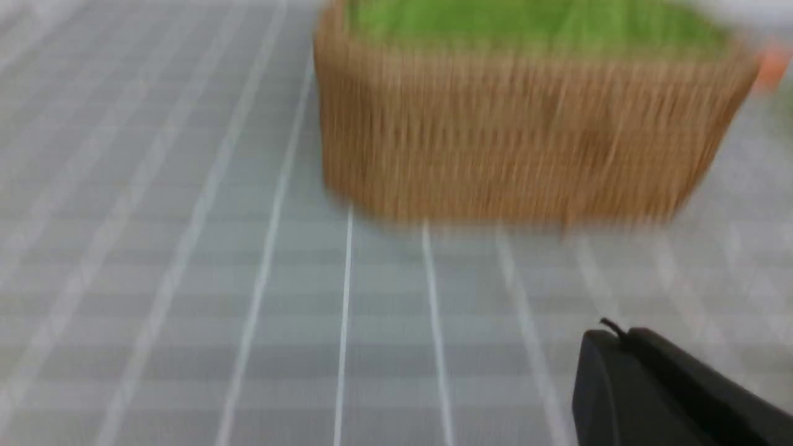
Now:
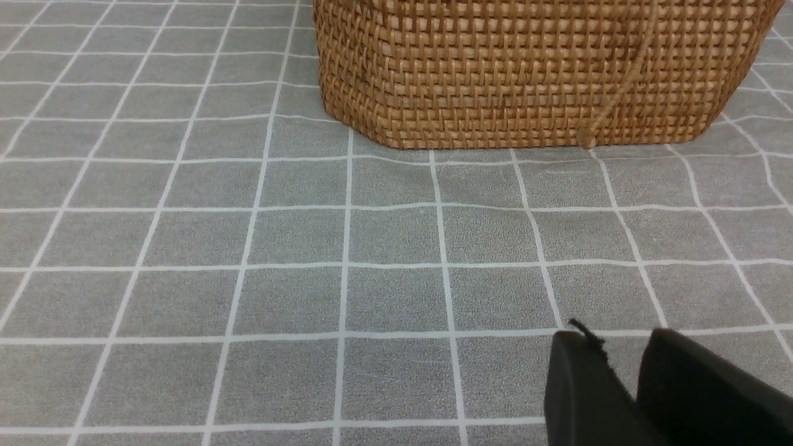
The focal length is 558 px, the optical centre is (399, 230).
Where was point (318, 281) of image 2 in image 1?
[318, 330]
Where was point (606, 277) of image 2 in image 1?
hidden
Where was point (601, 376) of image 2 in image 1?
on the gripper
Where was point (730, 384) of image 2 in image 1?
on the gripper
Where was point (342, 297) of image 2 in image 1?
[340, 346]
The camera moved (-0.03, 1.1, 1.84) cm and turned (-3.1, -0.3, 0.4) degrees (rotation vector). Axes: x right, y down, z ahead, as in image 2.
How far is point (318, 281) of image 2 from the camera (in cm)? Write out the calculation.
Match in image 1: (318, 330)
Lens distortion: small
Corrected for the turn = (318, 330) rotated by (3.1, 0.3, -0.4) degrees = (322, 300)
Shift in y = 300 − 281 = 19 px
Pixels from centre = 300 − 230 = 70 px
Depth = (focal length × move down − pixels from centre × move ahead) ÷ shift = (558 × 1.1 − 70 × 1.84) ÷ 19 = (613.8 − 128.8) ÷ 19 = 485 ÷ 19 = 25.5 cm
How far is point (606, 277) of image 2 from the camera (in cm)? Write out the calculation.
Match in image 1: hidden, so can't triangulate
Depth by eye ≈ 26.6 cm
